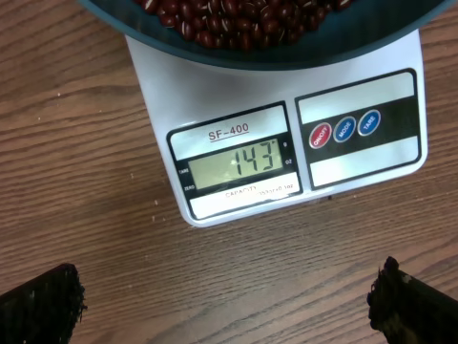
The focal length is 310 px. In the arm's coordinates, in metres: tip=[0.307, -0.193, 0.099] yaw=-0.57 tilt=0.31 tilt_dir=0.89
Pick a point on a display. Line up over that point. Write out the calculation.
Display: pixel (248, 161)
Where the gripper would land: (227, 206)
Gap right in the image ≈ 0.012 m
Gap up in the image ≈ 0.027 m
Image right, in the arm's axes = (cos(yaw), sin(yaw)) = (cos(-0.57), sin(-0.57)) = (0.842, -0.540)
Image up, in the arm's axes = (-sin(yaw), cos(yaw)) = (0.540, 0.842)
Move = gap right * image right + gap up * image up = 0.012 * (0.842, -0.540) + 0.027 * (0.540, 0.842) = (0.025, 0.016) m
Goal = tip + move = (0.307, -0.193) + (0.025, 0.016) = (0.332, -0.177) m
Distance to move = sqrt(0.025^2 + 0.016^2) = 0.030 m
Already lined up (within 0.02 m)? 0.030 >= 0.02, so no
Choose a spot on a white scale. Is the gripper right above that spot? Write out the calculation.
White scale: pixel (276, 139)
Where the gripper would land: (227, 206)
Gap right in the image ≈ 0.028 m
Gap up in the image ≈ 0.040 m
Image right, in the arm's axes = (cos(yaw), sin(yaw)) = (cos(-0.57), sin(-0.57)) = (0.842, -0.540)
Image up, in the arm's axes = (-sin(yaw), cos(yaw)) = (0.540, 0.842)
Move = gap right * image right + gap up * image up = 0.028 * (0.842, -0.540) + 0.040 * (0.540, 0.842) = (0.045, 0.019) m
Goal = tip + move = (0.307, -0.193) + (0.045, 0.019) = (0.352, -0.174) m
Distance to move = sqrt(0.045^2 + 0.019^2) = 0.049 m
Lined up (within 0.02 m)? 0.049 >= 0.02, so no
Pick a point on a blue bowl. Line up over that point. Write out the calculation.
Blue bowl: pixel (392, 19)
Where the gripper would land: (227, 206)
Gap right in the image ≈ 0.052 m
Gap up in the image ≈ 0.082 m
Image right, in the arm's axes = (cos(yaw), sin(yaw)) = (cos(-0.57), sin(-0.57)) = (0.842, -0.540)
Image up, in the arm's axes = (-sin(yaw), cos(yaw)) = (0.540, 0.842)
Move = gap right * image right + gap up * image up = 0.052 * (0.842, -0.540) + 0.082 * (0.540, 0.842) = (0.088, 0.041) m
Goal = tip + move = (0.307, -0.193) + (0.088, 0.041) = (0.395, -0.152) m
Distance to move = sqrt(0.088^2 + 0.041^2) = 0.097 m
Already lined up (within 0.02 m)? 0.097 >= 0.02, so no
